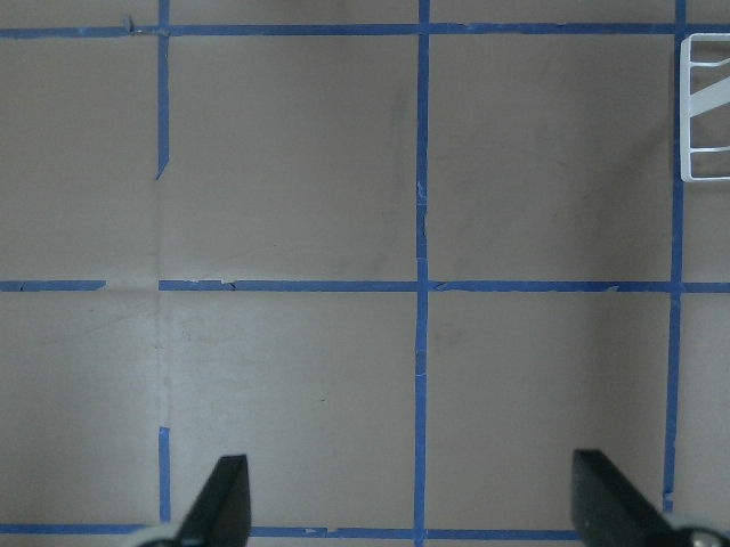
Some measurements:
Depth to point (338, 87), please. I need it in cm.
49.2 centimetres
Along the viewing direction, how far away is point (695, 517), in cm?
50.4 centimetres
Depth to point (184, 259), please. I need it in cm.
50.1 centimetres
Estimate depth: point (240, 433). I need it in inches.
20.0 inches
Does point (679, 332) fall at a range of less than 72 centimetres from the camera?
Yes
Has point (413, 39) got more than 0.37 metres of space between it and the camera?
Yes
